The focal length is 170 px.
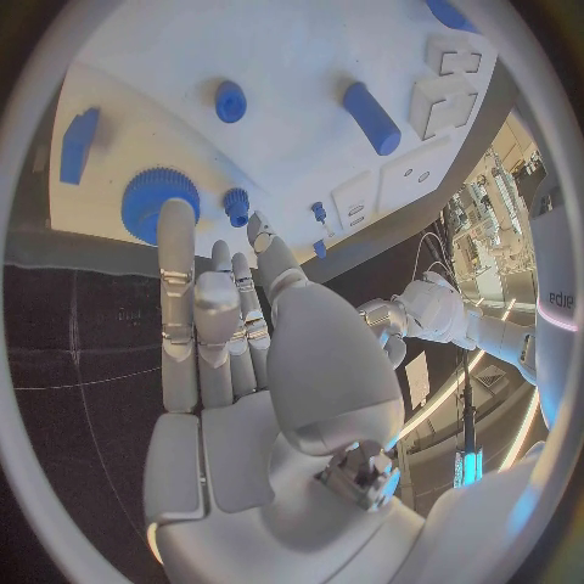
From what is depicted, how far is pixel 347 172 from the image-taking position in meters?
0.154

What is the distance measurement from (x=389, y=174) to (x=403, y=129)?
5.8 cm

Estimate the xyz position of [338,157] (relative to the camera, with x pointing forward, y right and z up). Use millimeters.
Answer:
(131, 49, 101)

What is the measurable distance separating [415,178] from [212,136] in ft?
0.875

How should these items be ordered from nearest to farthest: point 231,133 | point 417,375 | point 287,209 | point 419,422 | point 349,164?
point 231,133 < point 349,164 < point 287,209 < point 417,375 < point 419,422

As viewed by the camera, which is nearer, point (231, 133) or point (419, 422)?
point (231, 133)

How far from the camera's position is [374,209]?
24.2 centimetres

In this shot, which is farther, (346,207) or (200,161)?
(346,207)

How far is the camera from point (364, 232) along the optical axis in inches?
13.71

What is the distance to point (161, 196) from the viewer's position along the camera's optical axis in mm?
82

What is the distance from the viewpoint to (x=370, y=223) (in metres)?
0.301

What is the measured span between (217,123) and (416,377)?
1.447 m

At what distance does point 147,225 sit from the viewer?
92 millimetres

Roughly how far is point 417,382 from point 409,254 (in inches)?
31.78

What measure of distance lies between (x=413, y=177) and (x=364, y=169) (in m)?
0.100

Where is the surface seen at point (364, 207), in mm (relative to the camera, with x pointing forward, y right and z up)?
(221, 118, 101)

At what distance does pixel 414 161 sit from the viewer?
0.473 feet

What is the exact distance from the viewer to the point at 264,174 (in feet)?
0.371

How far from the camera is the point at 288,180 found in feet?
0.427

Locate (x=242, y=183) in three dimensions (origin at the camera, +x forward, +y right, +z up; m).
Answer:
(0.123, -0.037, 0.072)

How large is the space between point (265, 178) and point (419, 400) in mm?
1497

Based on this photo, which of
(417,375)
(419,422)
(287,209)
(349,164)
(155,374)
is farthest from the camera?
(419,422)

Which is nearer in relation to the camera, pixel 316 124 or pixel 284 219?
pixel 316 124
